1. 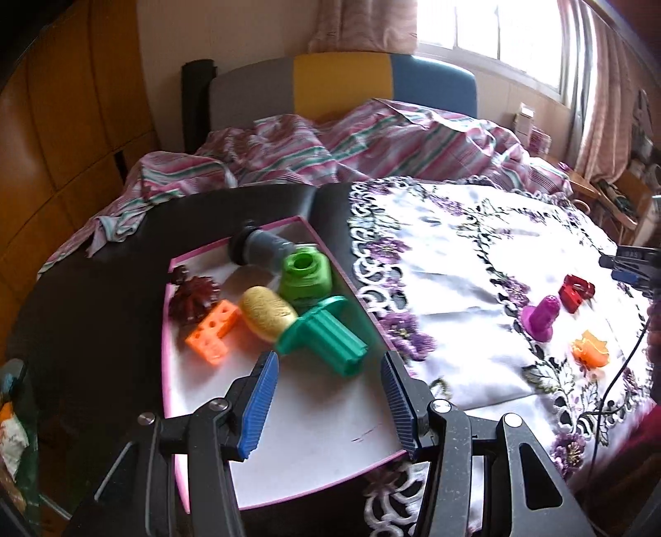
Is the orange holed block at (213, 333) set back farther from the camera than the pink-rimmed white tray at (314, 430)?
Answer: Yes.
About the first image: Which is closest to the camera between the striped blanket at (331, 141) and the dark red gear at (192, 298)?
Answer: The dark red gear.
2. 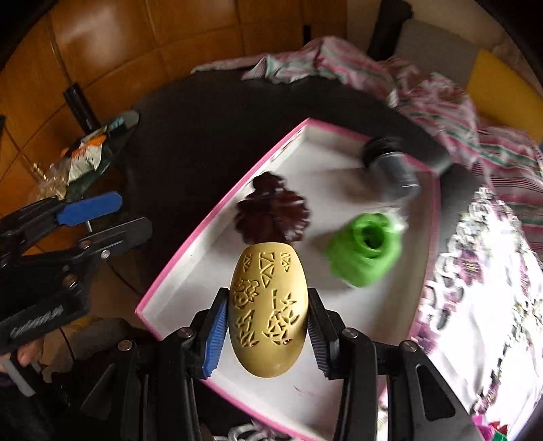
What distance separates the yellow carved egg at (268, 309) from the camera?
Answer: Approximately 9.5 centimetres.
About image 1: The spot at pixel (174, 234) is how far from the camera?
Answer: Approximately 40.6 centimetres.
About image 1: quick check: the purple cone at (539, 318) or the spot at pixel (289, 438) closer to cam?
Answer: The spot at pixel (289, 438).
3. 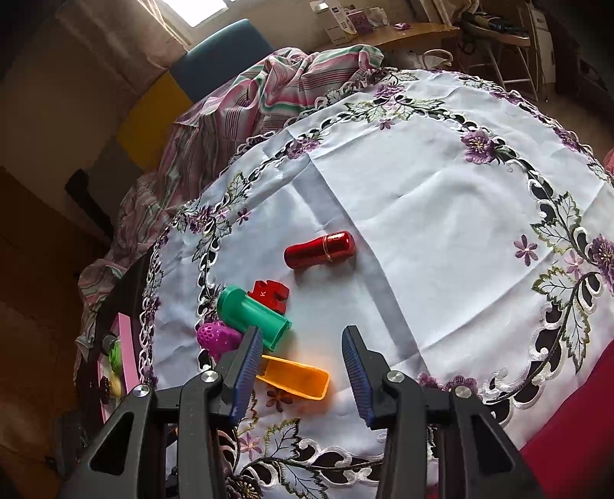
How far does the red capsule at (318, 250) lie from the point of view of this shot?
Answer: Approximately 22.6 centimetres.
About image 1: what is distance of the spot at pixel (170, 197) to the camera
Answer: Approximately 51.3 centimetres.
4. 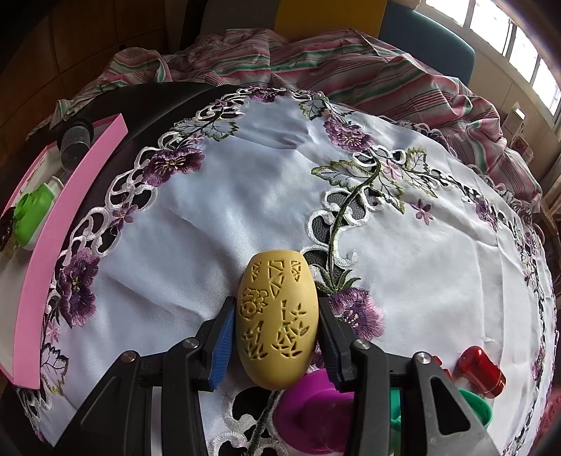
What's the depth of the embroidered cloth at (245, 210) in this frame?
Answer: Approximately 15.4 centimetres.
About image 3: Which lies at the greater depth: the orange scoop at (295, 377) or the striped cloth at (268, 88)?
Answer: The striped cloth.
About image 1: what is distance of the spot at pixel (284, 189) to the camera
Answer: Approximately 48.3 centimetres.
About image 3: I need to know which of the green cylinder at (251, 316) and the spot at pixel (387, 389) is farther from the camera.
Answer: The green cylinder at (251, 316).
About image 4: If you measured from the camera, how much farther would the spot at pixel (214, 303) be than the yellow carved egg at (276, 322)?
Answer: Approximately 2.5 centimetres.
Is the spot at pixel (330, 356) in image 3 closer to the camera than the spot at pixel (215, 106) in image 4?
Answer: Yes.
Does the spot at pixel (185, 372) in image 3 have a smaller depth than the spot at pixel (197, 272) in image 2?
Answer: No.
